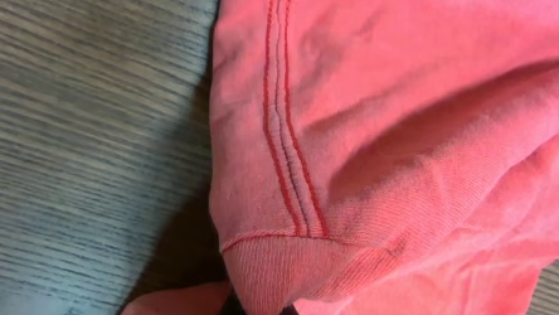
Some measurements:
> Does the spot at pixel (193, 193) sit beyond the 9cm mark from the camera?
(A) No
(B) Yes
B
> quick q: the spot at pixel (281, 77) under 7cm from the cam?
(A) Yes
(B) No
B
> How much distance separates the camera from the spot at pixel (518, 146)?
(A) 18.1cm
(B) 10.7cm
A
> How distant is the spot at pixel (333, 8) from the spot at pixel (281, 77)?
(A) 1.8cm
(B) 2.5cm
(C) 1.2cm
(D) 3.6cm
D
> Work out how far the spot at pixel (72, 204) is from the spot at pixel (276, 73).
(A) 2.9cm
(B) 17.6cm
(C) 5.3cm
(D) 9.7cm
D
> Guess how far the spot at pixel (333, 8) is from the lens.
(A) 33.2cm
(B) 8.3cm
(C) 16.6cm
C
